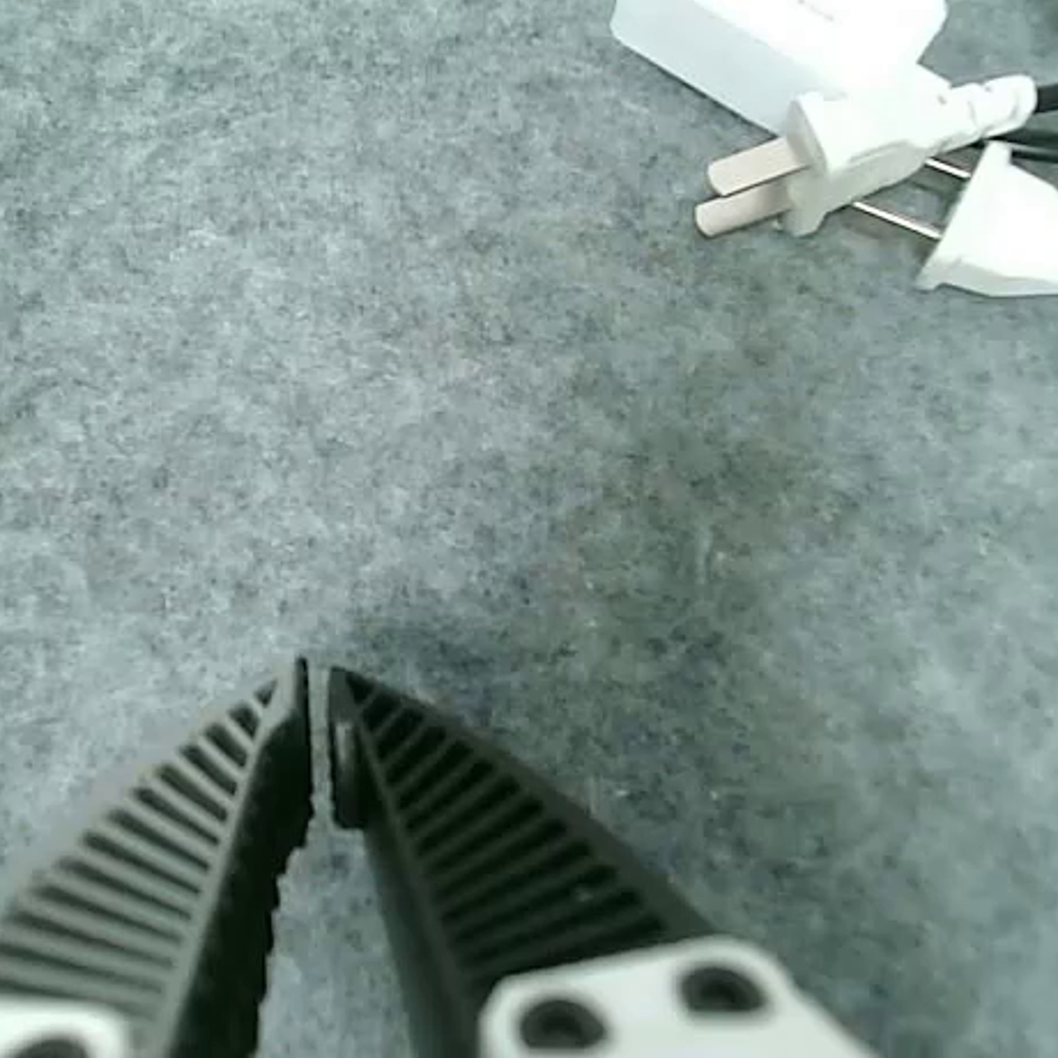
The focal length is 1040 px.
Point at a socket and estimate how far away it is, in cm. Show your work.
Position in the image: (780, 17)
Opposite edges: (622, 42), (930, 42)
Apparent size = 930 − 622 = 308 px
True size ≈ 4.7 cm
Distance = focal length × true size ÷ apparent size = 1040 × 4.7 ÷ 308 = 15.9 cm
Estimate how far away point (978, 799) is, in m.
0.156
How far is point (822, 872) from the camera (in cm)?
15.4
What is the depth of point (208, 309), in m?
0.168
